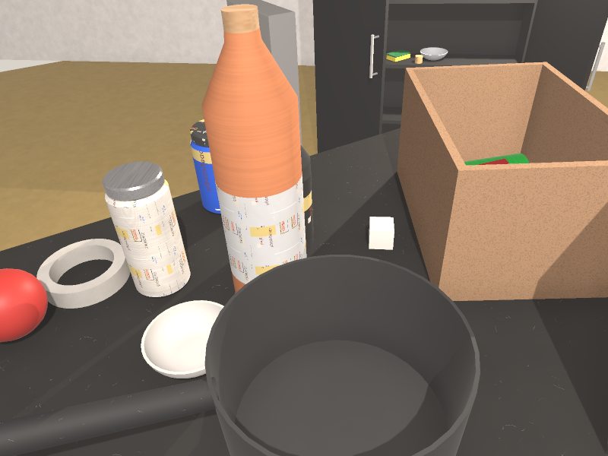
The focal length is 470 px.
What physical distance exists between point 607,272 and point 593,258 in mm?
29

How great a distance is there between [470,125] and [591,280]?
0.302 meters

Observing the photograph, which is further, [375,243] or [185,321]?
[375,243]

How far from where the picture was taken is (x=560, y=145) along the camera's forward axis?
622 mm

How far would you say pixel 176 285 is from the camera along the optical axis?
0.557m

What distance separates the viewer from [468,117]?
71.2 cm

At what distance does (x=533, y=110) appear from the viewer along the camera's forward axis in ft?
2.282

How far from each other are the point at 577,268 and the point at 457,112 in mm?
303

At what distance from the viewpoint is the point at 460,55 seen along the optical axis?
2.090 metres

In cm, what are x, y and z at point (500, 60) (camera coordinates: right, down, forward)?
(84.0, -71.7, 201.5)

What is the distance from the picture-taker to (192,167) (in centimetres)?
247.7

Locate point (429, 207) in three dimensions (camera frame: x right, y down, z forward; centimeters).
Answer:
(14.8, -2.5, 55.9)

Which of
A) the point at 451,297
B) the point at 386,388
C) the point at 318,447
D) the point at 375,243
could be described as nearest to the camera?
the point at 318,447

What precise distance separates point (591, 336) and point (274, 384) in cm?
33.0

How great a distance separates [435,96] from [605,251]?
0.321 meters

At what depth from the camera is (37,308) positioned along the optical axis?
0.503 meters

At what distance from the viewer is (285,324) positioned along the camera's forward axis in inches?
18.17

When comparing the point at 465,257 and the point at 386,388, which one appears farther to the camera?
the point at 465,257

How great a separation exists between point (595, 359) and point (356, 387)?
0.786 ft

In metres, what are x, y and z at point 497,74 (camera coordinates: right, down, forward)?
(0.276, -0.220, 0.673)

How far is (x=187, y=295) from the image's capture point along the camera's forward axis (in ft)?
1.849

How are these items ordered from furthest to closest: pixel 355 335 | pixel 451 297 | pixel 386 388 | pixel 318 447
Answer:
1. pixel 451 297
2. pixel 355 335
3. pixel 386 388
4. pixel 318 447

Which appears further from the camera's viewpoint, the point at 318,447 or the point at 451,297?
the point at 451,297
